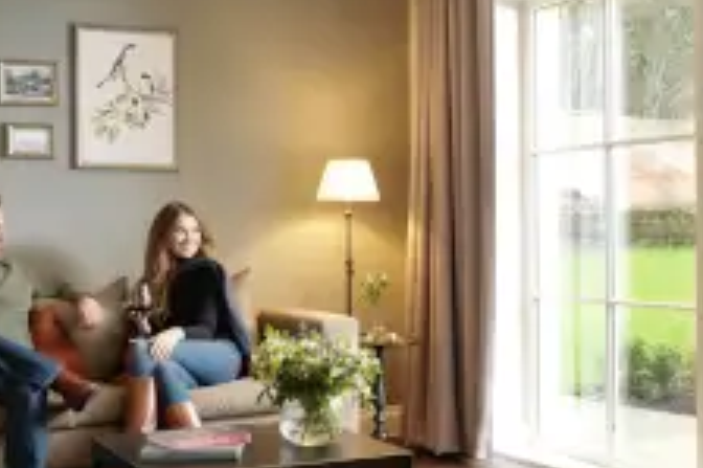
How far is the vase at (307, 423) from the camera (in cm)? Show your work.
Edge pixels: (278, 423), (342, 423)
Real size ≈ 19.8 cm
Size in pixels = 342 - 278 = 64 px
Focal length ≈ 1270 px
Depth = focal length × real size / size in pixels = 1270 × 19.8 / 64 = 392.9 cm
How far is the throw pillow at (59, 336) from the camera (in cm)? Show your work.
Edge pixels: (43, 300), (80, 376)
Real size ≈ 33.2 cm
Size in pixels = √((80 - 43)² + (376 - 300)²) = 85 px
Depth = focal length × real size / size in pixels = 1270 × 33.2 / 85 = 496.0 cm
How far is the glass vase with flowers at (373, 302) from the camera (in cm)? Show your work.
Edge pixels: (375, 272), (370, 334)
Real size ≈ 29.3 cm
Size in pixels = √((375 - 370)² + (334 - 272)²) = 62 px
Depth = focal length × real size / size in pixels = 1270 × 29.3 / 62 = 600.2 cm
